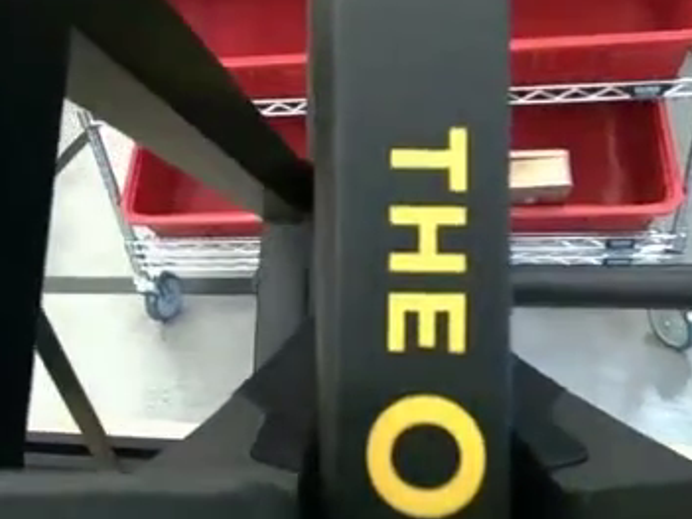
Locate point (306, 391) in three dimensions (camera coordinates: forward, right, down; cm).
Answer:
(7.4, -0.5, 1.5)

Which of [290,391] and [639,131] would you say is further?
[639,131]

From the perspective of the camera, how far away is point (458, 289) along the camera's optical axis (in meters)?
0.060

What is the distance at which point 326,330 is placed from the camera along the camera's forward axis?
0.200ft

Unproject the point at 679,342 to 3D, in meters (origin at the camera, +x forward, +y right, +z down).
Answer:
(1.442, 0.738, 0.183)

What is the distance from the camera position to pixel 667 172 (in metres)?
1.213

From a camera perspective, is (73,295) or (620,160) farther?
(73,295)

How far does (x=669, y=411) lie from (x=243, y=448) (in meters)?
1.458

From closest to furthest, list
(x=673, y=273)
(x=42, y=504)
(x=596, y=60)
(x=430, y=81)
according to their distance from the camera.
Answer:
(x=42, y=504) → (x=430, y=81) → (x=673, y=273) → (x=596, y=60)

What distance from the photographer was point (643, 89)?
1145 mm

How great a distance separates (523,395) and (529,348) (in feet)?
4.801

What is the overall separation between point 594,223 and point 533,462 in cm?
130.0

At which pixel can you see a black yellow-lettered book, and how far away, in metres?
(411, 269), 0.059 metres

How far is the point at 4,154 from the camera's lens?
6.6cm

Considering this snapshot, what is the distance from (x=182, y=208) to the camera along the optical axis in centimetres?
146.2

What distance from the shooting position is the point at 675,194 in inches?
47.61

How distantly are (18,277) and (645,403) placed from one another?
4.798 feet

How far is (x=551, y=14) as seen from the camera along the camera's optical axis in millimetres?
1161
